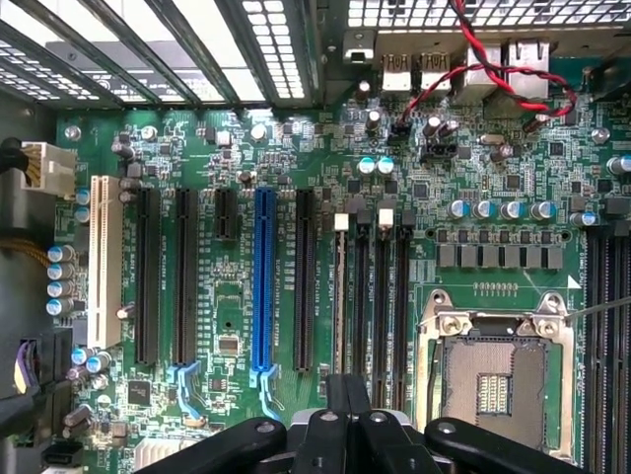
The direct distance between the ram seen at column 341, row 297 and the square silver socket seen at column 492, row 375 works out to 3.5 inches.
The ram seen at column 341, row 297 appears at a camera distance of 6.8 inches.
The square silver socket seen at column 492, row 375 sits 7.6 inches from the camera.
The camera depth at the spot at column 573, row 404 is 7.5 inches.
The camera is separated from the spot at column 261, row 390 by 7.3 inches.
The camera sees the spot at column 43, row 232 at a depth of 8.0 inches.
The depth of the spot at column 448, row 298 is 7.7 inches.
